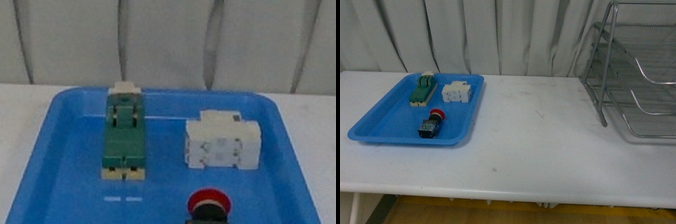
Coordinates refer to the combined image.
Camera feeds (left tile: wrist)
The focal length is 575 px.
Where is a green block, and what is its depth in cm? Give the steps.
Pixel: (126, 140)
Edge pixels: (104, 132), (145, 132)
Span in the image = 145 - 104 = 41 px
Real span: about 4.3 cm
Distance = focal length * real span / span in the image = 575 * 4.3 / 41 = 60.3 cm
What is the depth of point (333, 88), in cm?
74.2
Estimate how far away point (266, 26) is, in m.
0.68
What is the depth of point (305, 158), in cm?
62.1
